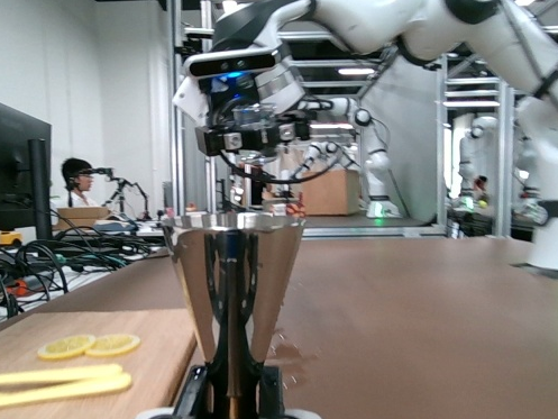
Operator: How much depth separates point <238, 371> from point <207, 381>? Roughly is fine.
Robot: 24 millimeters farther.
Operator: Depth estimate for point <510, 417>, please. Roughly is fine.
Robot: About 336 millimeters.
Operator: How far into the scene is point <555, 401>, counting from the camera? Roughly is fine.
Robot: Around 361 millimeters.
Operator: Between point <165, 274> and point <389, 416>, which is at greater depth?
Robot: That's point <165, 274>.
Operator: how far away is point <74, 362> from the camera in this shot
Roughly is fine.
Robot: I'd estimate 406 millimeters.
